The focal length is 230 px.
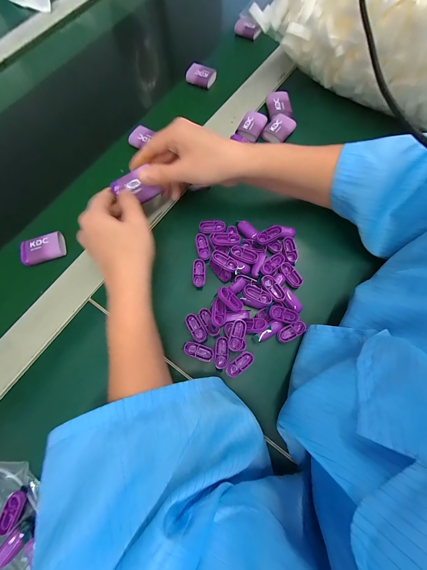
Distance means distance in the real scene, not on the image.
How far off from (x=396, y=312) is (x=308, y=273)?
14.2cm

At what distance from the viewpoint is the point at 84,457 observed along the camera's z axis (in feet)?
0.542

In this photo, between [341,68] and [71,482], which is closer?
[71,482]

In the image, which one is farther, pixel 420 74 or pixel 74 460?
pixel 420 74

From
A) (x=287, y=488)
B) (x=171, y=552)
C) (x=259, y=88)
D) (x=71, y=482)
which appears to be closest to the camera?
(x=171, y=552)

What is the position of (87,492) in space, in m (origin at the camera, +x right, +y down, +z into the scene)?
(-0.083, 0.136, 0.154)

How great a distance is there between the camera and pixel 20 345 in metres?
0.267

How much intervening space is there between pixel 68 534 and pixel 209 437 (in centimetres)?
10.1

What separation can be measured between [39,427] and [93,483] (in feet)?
0.703

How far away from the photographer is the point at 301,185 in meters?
0.265

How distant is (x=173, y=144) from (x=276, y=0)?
0.263m

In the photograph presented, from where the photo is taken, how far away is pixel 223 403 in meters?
0.210

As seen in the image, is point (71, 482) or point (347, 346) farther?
point (347, 346)

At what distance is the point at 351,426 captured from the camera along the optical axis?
0.160 metres

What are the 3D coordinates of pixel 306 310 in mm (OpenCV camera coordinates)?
(130, 35, 327)

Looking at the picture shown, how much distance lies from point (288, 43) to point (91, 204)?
1.138ft

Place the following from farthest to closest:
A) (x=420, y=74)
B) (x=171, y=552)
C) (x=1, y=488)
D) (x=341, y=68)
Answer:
(x=341, y=68) > (x=420, y=74) > (x=1, y=488) > (x=171, y=552)

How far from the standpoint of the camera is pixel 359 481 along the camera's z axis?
128 mm

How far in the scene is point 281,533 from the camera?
14.8cm

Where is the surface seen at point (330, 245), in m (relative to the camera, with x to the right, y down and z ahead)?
(0.158, -0.054, 0.316)

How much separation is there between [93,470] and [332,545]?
0.156m

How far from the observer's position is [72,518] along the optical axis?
5.81 inches

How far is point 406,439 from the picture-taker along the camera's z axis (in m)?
0.131
